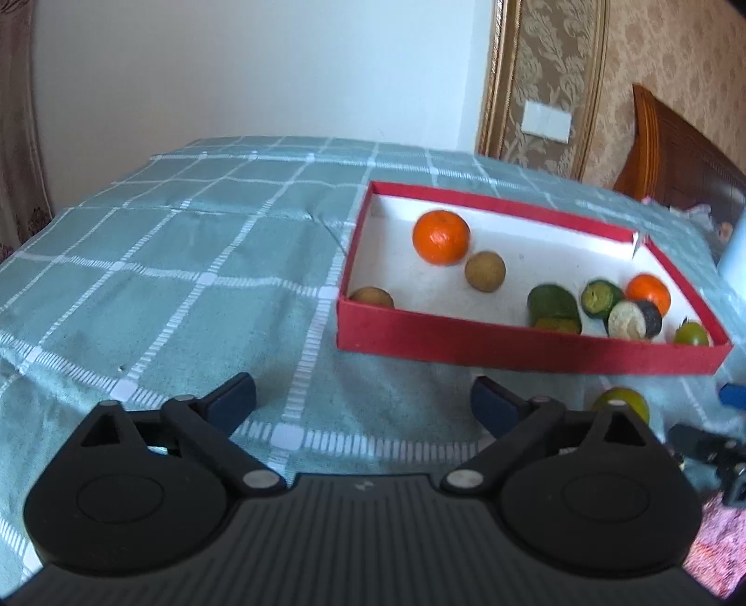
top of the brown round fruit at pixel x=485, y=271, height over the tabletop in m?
0.028
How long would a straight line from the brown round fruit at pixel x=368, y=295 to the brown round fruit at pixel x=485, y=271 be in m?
0.089
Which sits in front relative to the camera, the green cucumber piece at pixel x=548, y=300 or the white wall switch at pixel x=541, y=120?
green cucumber piece
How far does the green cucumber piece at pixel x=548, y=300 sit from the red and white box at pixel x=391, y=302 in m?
0.093
